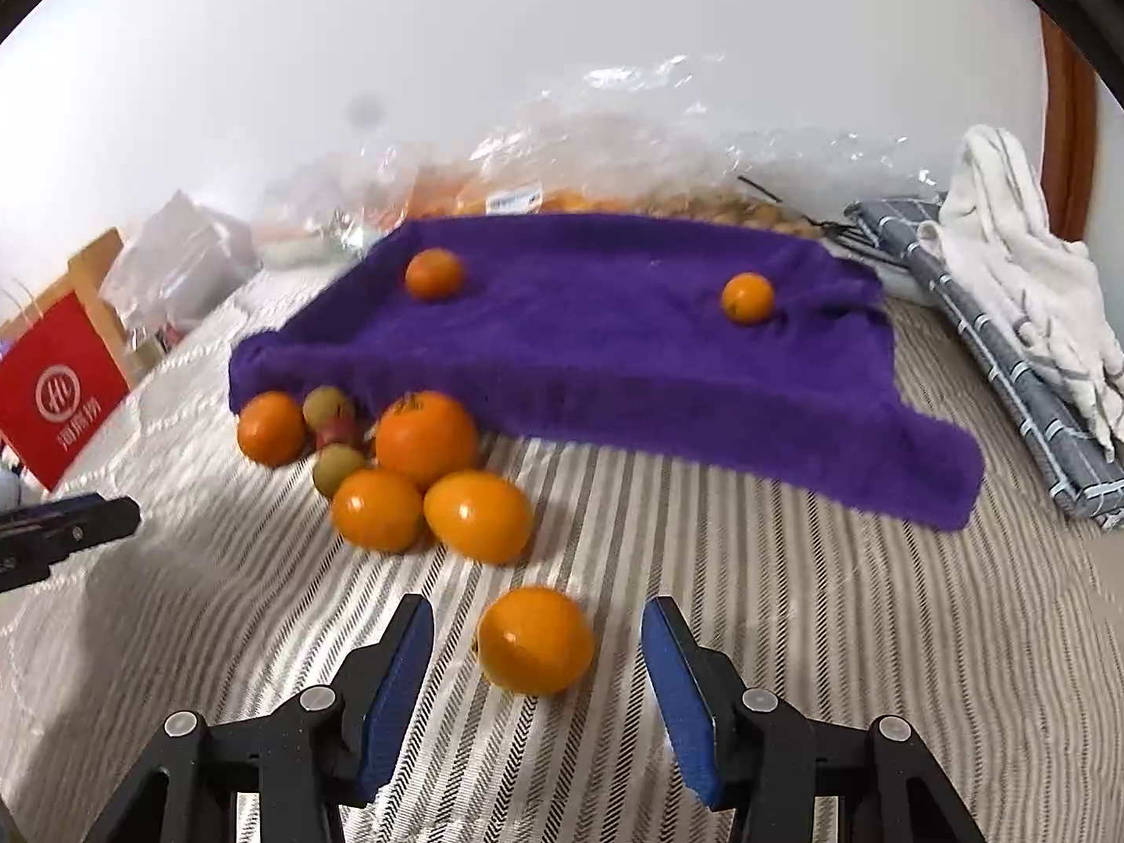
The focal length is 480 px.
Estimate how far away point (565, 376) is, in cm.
19.1
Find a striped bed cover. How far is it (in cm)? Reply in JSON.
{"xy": [761, 655], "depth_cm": 13.7}
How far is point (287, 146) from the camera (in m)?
0.458
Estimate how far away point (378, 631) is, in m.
0.158
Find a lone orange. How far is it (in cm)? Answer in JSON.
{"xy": [536, 639], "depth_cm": 12.7}
